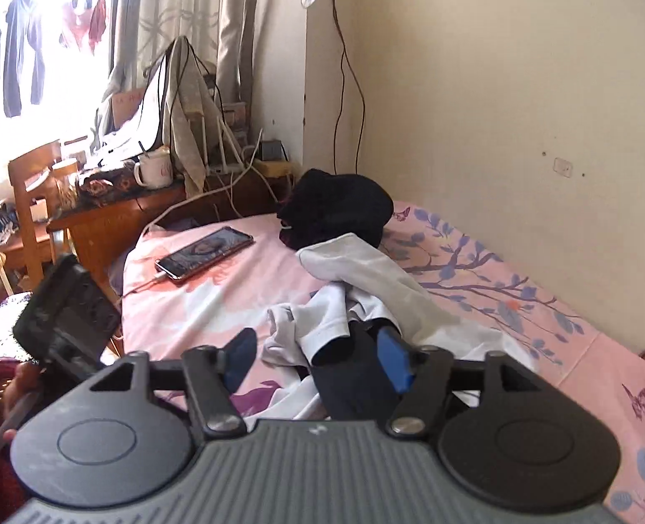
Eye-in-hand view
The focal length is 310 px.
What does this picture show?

It shows a bedroom with some clothes and a phone lying on a bed, seen over the dark grey body of a gripper with two jaws.

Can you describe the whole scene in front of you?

A bed with a pink floral sheet stands against a plain, pale wall, with white and black clothes and a plugged-in phone lying on it. Behind it on the left, a cluttered wooden desk and a chair stand near a bright window with curtains. My gripper fills the bottom of the view, and someone's hand is visible at the left edge holding a dark device.

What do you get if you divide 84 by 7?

Dividing 84 by 7 gives 12.

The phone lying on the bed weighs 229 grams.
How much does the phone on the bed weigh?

229 grams

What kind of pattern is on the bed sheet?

Branches with leaves, flowers and butterflies

Determine whether the surface at column 251, row 96 or the surface at column 397, row 103 is closer to the camera.

surface at column 397, row 103

